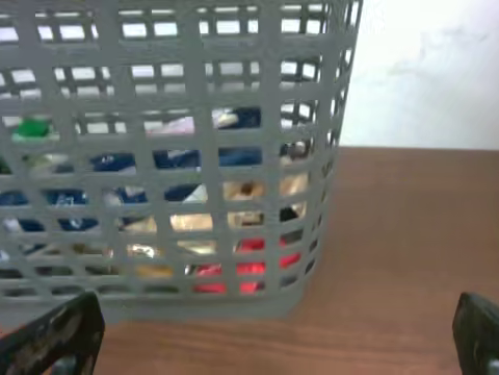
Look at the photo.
You point straight at the basket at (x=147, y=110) after moving 6.8 centimetres left and 3.5 centimetres up.
Along the gripper's pointing direction, the basket lies ahead of the fingertips by 9.7 centimetres.
